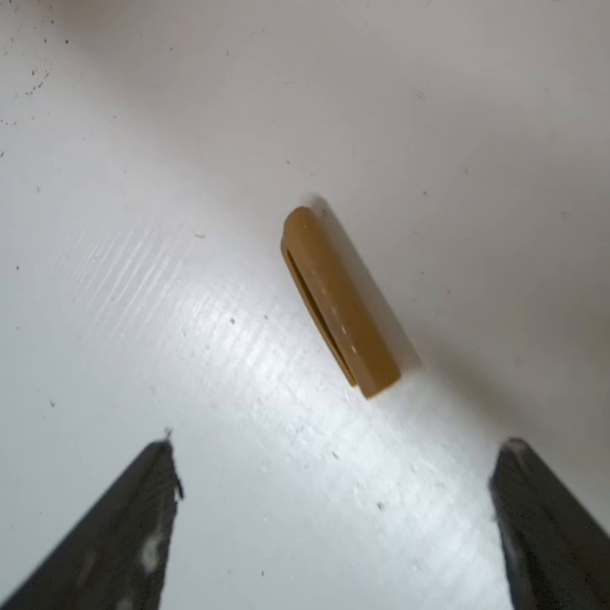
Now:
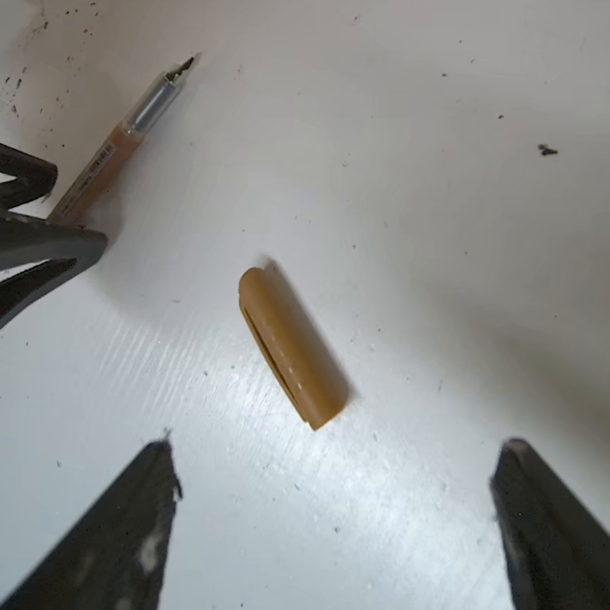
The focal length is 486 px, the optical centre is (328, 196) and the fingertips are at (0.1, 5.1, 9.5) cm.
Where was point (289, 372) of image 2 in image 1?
[341, 332]
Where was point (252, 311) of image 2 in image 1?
[298, 257]
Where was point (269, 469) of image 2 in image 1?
[304, 433]
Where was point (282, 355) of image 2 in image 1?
[333, 313]
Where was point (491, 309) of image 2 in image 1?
[590, 280]
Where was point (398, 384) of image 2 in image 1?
[467, 354]
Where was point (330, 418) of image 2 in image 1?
[384, 387]
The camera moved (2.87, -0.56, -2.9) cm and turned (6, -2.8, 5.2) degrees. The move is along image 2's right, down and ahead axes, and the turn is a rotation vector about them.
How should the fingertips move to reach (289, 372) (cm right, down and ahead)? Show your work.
Match in image 1: (341, 332)
Lens distortion: small
Without the rotation = (341, 332) rotated by (-6, 2.8, -5.2) degrees = (381, 386)
Shift in x = 381 - 289 = 92 px
Pixels from centre = 381 - 328 = 53 px
Depth = (focal length × move right - pixels from centre × move ahead) / shift = (486 × 2.87 - 53 × (-2.9)) / 92 = (1394.82 - (-153.7)) / 92 = 1548.52 / 92 = 16.8 cm
Right of the camera ≈ -1.3 cm
Down from the camera ≈ 5.7 cm
From the fingertips = (right, down, depth) - fingertips = (-1.3, 5.7, 16.8) - (0.1, 5.1, 9.5) = (-1.4, 0.6, 7.3) cm
Between the fingers? no
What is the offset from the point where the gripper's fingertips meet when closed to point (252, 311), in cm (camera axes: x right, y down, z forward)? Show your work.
Match in image 1: (298, 257)
Lens distortion: small
Without the rotation = (298, 257) rotated by (-6, 2.8, -5.2) degrees = (330, 311)
Shift in x = 330 - 252 = 78 px
Pixels from centre = 330 - 328 = 2 px
Depth = (focal length × move right - pixels from centre × move ahead) / shift = (486 × 2.87 - 2 × (-2.9)) / 78 = (1394.82 - (-5.8)) / 78 = 1400.62 / 78 = 18.0 cm
Right of the camera ≈ -2.8 cm
Down from the camera ≈ 3.9 cm
From the fingertips = (right, down, depth) - fingertips = (-2.8, 3.9, 18.0) - (0.1, 5.1, 9.5) = (-2.9, -1.2, 8.5) cm
Between the fingers? no
